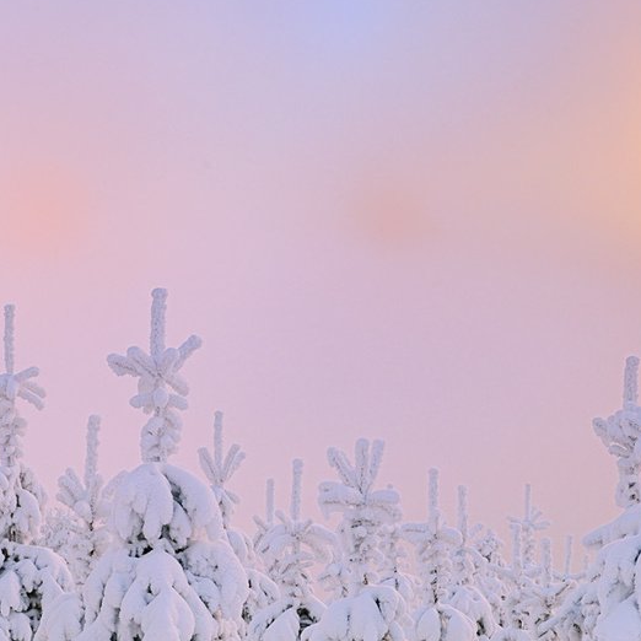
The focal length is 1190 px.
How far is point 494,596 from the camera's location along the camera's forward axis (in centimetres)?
5108

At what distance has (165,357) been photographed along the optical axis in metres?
18.5

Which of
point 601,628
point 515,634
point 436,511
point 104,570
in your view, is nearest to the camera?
point 601,628

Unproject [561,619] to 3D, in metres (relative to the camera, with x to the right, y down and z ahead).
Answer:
(3.30, 4.09, 16.15)

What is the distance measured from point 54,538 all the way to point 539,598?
1927 centimetres

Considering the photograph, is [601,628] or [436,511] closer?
[601,628]

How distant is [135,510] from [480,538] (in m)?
42.1

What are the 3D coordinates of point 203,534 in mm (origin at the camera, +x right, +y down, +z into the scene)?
(-1740, 3180, 17475)

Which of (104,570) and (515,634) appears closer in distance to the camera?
(104,570)

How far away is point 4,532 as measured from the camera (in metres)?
25.5

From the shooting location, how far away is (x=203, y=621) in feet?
54.7

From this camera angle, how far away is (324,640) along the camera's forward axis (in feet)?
75.2

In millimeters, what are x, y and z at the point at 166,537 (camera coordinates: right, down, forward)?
(-2277, 3201, 17379)

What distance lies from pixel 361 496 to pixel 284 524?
91.4 inches

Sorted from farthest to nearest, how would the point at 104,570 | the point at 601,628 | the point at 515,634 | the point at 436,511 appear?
the point at 515,634
the point at 436,511
the point at 104,570
the point at 601,628

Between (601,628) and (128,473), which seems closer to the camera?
(601,628)

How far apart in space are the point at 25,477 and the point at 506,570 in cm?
2980

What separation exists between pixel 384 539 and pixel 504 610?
22.3 meters

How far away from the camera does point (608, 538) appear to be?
1659cm

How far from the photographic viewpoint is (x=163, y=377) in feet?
61.0

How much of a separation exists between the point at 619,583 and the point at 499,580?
1707 inches

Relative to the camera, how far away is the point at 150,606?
53.8 feet

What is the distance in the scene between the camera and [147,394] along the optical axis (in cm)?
1839
